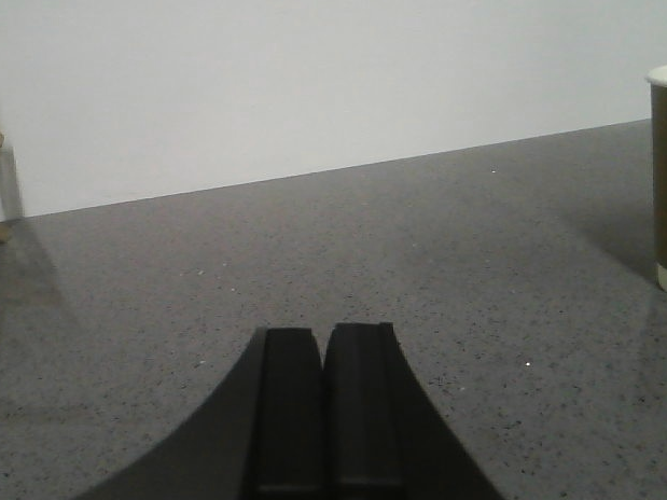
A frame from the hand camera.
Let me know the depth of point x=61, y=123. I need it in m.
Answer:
0.647 m.
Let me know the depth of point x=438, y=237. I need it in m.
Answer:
0.458 m.
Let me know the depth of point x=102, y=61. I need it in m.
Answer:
0.623 m.
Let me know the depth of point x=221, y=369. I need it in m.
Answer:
0.320 m.
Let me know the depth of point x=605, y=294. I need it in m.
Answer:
0.343 m.
